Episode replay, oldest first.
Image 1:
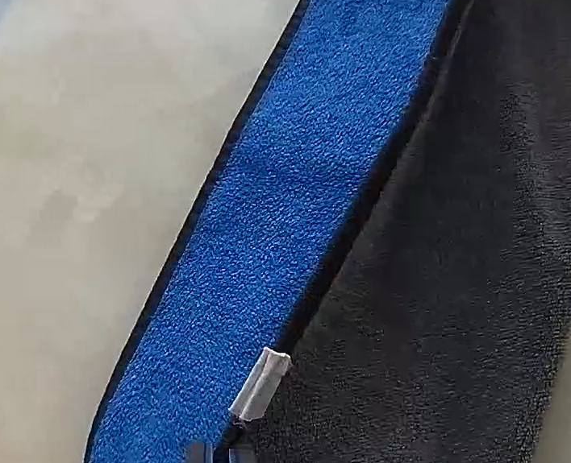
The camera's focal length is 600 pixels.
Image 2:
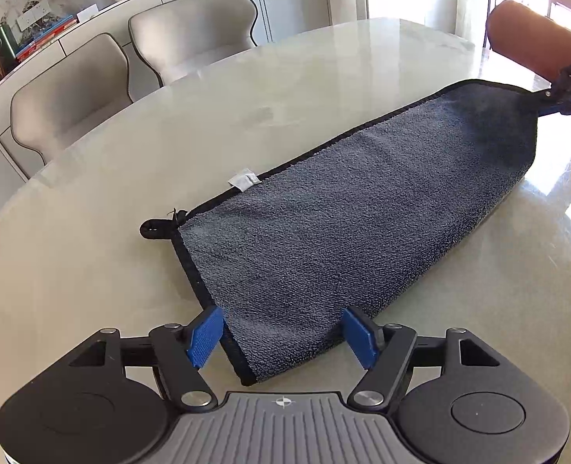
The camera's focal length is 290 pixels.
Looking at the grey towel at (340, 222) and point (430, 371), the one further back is the grey towel at (340, 222).
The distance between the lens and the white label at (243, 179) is 0.235 meters.
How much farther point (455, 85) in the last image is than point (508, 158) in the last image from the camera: 0.076 meters.
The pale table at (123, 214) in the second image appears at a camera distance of 0.256 meters.
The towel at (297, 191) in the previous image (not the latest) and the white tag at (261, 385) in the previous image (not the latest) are 0.133 meters apart.
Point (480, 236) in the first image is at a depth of 0.182 meters.
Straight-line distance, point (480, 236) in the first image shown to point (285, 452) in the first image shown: 0.088 meters.
